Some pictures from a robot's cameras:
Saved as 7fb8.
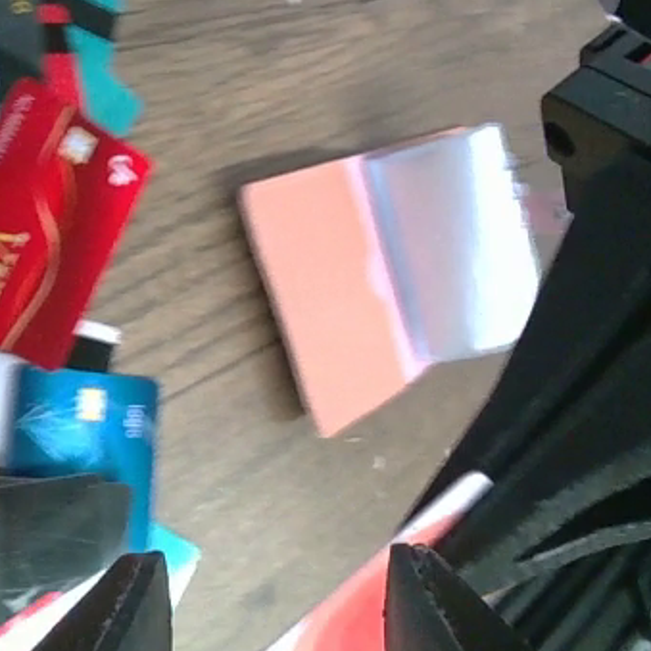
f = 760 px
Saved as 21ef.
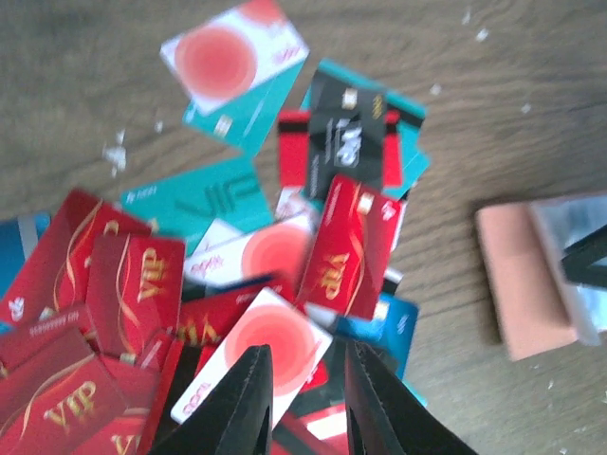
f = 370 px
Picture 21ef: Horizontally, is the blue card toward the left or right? Left
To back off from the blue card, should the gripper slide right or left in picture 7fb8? Right
